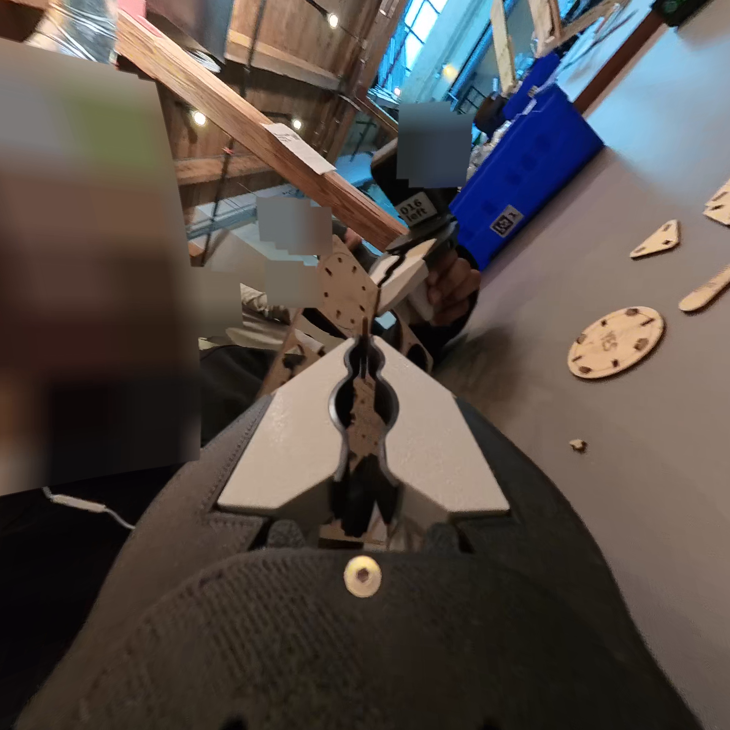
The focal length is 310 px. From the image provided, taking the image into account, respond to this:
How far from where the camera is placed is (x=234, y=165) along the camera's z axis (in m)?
4.059

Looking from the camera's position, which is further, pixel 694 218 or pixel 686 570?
pixel 694 218

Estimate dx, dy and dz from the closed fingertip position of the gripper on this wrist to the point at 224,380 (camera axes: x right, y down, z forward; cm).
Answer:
(-18.4, 3.4, 24.9)

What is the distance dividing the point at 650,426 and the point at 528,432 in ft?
0.229

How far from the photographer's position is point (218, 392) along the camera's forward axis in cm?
37.7

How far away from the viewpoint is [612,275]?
22.7 cm

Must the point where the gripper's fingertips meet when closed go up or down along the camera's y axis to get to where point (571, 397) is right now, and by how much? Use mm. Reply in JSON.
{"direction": "down", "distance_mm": 35}

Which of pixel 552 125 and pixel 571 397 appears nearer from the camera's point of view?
pixel 571 397

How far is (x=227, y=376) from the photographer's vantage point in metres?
0.408

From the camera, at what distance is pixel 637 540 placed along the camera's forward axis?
12.0 centimetres

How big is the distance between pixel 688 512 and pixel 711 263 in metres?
0.138

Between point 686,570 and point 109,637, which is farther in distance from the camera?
point 686,570

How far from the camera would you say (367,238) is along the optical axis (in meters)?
2.019

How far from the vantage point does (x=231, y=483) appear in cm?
6.9

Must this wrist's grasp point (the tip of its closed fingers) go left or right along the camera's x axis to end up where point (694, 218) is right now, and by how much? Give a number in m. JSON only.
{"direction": "right", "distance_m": 0.208}

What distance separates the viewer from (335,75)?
4.966 meters

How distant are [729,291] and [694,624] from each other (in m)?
0.147

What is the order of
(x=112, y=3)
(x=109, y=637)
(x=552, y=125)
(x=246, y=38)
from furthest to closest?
(x=246, y=38), (x=112, y=3), (x=552, y=125), (x=109, y=637)

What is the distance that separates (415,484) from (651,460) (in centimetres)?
13.0

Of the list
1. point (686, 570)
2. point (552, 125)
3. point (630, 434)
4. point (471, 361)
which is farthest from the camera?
point (552, 125)

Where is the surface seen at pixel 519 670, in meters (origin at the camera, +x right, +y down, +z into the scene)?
(0.020, 0.041, 0.041)

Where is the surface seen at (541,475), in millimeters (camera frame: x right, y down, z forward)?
(41, 26, 71)

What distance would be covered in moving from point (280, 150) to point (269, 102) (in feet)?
10.216

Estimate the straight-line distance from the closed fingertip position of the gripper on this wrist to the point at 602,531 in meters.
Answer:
0.135

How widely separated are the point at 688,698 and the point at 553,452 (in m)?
0.103

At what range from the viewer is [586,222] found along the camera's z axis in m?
0.310

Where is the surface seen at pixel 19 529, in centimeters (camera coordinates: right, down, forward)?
(-27.8, 13.3, 24.6)
